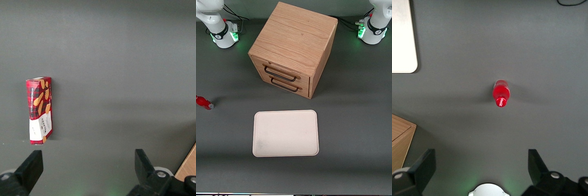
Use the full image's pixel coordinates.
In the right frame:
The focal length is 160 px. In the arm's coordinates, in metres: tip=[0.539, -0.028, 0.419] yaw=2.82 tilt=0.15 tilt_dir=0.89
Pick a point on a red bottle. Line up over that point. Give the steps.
Red bottle: pixel (501, 93)
Where the gripper would land: (494, 80)
Gap right in the image ~ 0.024 m
Gap up in the image ~ -0.011 m
Image right, in the arm's axes = (cos(yaw), sin(yaw)) = (cos(2.82), sin(2.82)) = (-0.949, 0.316)
Image up, in the arm's axes = (-sin(yaw), cos(yaw)) = (-0.316, -0.949)
Move = gap right * image right + gap up * image up = 0.024 * (-0.949, 0.316) + (-0.011) * (-0.316, -0.949) = (-0.019, 0.018) m
Target = tip + move = (0.539, -0.028) + (-0.019, 0.018) = (0.520, -0.010) m
Distance to move = sqrt((-0.019)**2 + 0.018**2) = 0.026 m
Lined up before the move (within 0.02 m)? 0.026 >= 0.02, so no
